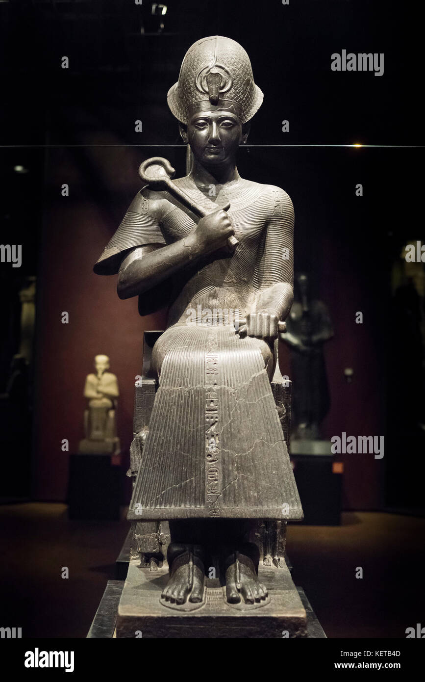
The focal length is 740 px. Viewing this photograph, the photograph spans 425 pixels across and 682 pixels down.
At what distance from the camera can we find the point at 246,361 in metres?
3.40

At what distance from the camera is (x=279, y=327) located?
12.0 ft

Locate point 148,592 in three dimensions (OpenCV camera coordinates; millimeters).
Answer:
(-280, 1106, 3244)

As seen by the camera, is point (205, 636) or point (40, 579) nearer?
point (205, 636)

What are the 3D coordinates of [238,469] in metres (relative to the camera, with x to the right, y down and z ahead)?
(0.11, 0.55, 3.17)

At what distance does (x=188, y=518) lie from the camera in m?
3.10

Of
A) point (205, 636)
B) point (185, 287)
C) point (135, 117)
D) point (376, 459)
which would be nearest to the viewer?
point (205, 636)

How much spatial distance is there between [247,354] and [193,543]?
0.88 meters

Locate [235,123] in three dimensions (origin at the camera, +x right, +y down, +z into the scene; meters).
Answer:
(0.12, -1.13, 3.84)

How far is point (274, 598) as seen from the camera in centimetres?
319

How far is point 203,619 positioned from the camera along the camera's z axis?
2.99 m

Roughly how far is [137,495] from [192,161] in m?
1.88

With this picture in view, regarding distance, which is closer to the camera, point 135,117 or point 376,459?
point 135,117

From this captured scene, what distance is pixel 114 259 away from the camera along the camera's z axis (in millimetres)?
3961

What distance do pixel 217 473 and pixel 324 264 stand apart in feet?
9.78

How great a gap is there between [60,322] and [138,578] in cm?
225

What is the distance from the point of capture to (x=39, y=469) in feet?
16.9

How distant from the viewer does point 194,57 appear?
386cm

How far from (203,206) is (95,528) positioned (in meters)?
2.44

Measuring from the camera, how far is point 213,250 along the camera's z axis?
3.71 m

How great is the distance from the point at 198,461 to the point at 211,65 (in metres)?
2.04

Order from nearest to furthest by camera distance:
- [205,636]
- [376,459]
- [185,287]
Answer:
[205,636] < [185,287] < [376,459]

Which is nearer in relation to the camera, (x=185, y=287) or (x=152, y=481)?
(x=152, y=481)
